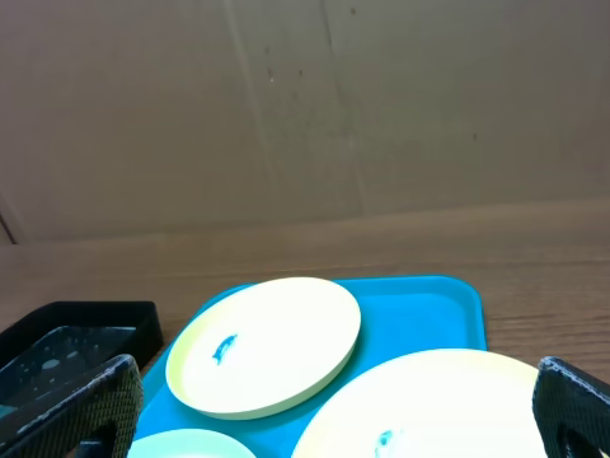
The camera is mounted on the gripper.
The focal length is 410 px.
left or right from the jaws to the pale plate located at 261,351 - Left
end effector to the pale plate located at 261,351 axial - 0.24 m
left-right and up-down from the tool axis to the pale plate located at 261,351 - Left by 0.07 m; down by 0.20 m
